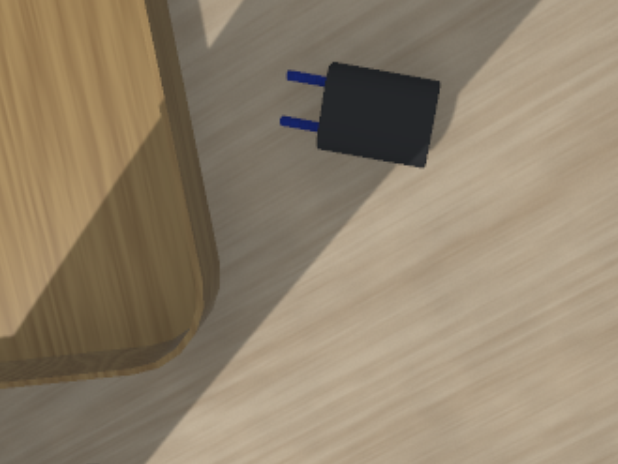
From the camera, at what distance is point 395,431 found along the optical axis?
0.368 m

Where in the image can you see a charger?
(372,113)

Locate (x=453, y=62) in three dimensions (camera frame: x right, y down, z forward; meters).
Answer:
(0.060, -0.070, 0.311)

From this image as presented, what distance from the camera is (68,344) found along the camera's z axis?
377 millimetres

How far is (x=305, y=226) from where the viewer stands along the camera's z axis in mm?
344

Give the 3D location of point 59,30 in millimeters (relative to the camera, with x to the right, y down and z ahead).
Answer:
(-103, -84, 332)

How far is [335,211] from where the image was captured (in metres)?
0.340

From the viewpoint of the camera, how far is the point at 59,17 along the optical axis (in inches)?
13.01

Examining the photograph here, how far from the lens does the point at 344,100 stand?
0.301 meters

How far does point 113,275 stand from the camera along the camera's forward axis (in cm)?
36.3

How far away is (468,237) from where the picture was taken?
0.333 meters
